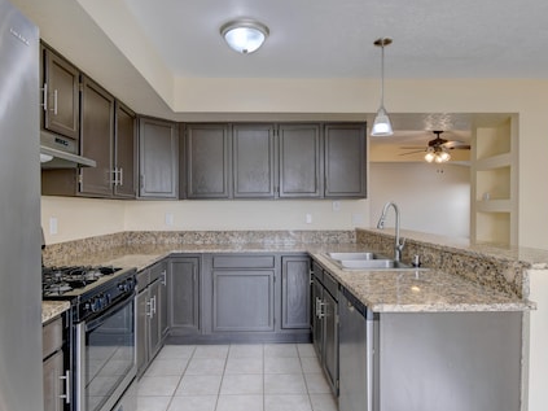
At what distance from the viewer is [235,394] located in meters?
2.37

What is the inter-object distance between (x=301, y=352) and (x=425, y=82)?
2785 mm

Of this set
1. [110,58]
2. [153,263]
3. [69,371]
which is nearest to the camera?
[69,371]

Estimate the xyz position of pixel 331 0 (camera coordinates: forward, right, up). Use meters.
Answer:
(2.06, 0.34, 1.22)

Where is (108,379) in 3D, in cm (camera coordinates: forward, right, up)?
(177, -87, -91)

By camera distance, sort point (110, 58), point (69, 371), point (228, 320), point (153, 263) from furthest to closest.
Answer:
point (228, 320) → point (153, 263) → point (110, 58) → point (69, 371)

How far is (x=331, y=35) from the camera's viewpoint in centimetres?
246

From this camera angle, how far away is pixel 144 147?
3.31 m

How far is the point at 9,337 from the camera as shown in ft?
2.79

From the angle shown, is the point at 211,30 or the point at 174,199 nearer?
the point at 211,30

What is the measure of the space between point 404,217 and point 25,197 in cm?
860

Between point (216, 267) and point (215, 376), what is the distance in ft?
3.16

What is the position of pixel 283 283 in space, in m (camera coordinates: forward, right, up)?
(3.29, 0.09, -0.75)

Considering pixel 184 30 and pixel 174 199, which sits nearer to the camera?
pixel 184 30

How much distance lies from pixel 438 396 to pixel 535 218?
2.73 metres

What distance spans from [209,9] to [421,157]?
693 centimetres

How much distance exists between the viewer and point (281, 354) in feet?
9.97

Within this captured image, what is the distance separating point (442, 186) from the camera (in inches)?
344

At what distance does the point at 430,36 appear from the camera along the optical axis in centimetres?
250

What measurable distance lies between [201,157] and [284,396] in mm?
2369

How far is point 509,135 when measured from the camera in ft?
11.7

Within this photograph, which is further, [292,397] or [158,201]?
[158,201]

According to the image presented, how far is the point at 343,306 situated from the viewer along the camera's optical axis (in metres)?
1.96
